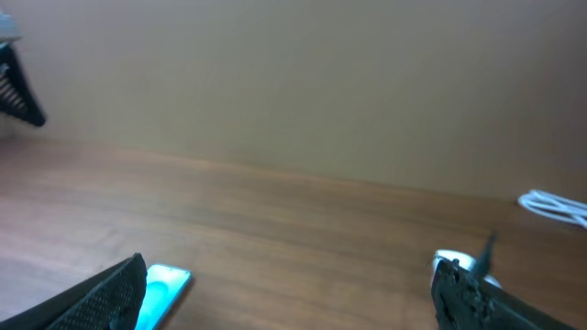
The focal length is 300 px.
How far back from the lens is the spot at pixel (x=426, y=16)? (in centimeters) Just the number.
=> 50.3
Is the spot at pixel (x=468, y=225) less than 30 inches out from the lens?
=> yep
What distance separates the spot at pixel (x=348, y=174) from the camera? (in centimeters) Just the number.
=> 68.1
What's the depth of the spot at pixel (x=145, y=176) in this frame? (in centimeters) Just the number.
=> 68.3
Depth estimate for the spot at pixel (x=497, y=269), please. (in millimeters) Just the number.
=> 453
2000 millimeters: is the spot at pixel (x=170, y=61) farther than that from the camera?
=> nope
